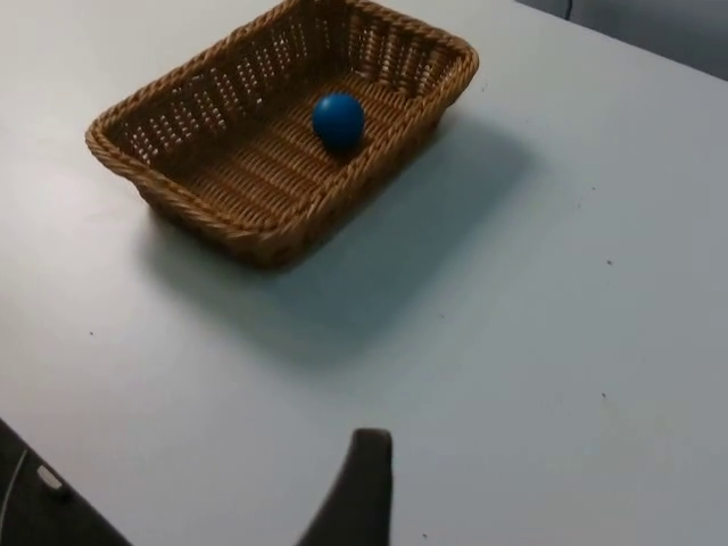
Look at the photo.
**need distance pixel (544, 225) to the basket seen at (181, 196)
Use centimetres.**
28.2

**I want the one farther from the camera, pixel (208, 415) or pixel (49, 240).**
pixel (49, 240)

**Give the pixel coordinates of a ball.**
(337, 121)

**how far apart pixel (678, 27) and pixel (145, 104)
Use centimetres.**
56.3

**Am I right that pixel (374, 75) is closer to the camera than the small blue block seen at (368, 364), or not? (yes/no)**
No small blue block visible

